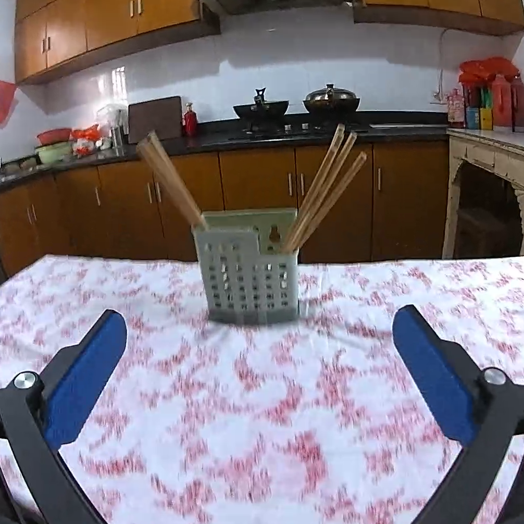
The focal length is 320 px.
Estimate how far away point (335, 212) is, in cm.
158.6
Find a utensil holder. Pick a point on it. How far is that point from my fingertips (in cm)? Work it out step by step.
Where the fingertips would meet: at (263, 307), depth ≈ 12.9 cm
Utensil holder: at (250, 283), depth ≈ 40.4 cm
Ahead = object depth − fingertip depth = 40.4 − 12.9 = 27.5 cm
Right of the fingertips ≈ -1.4 cm
Down from the fingertips ≈ 4.6 cm
Total distance = √(ahead² + right² + down²) = √(27.5² + (-1.4)² + 4.6²) = 27.9 cm
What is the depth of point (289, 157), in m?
1.530
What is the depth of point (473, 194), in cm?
137.9
